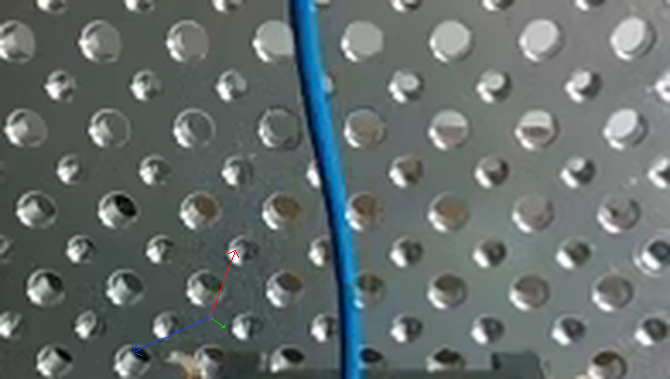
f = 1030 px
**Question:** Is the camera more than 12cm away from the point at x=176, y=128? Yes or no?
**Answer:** yes

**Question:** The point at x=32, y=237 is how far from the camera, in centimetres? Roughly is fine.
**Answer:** 26cm

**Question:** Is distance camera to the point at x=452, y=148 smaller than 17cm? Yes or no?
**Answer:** no

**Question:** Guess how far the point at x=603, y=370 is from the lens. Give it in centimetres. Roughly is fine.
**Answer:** 26cm

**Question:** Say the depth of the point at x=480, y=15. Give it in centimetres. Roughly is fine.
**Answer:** 23cm

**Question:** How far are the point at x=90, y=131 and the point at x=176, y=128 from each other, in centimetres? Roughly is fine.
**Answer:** 2cm

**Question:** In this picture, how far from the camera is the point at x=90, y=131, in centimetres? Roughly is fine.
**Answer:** 25cm

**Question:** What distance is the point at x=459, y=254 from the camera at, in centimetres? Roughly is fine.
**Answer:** 25cm

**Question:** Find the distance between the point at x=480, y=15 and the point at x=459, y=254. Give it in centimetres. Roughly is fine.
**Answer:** 6cm

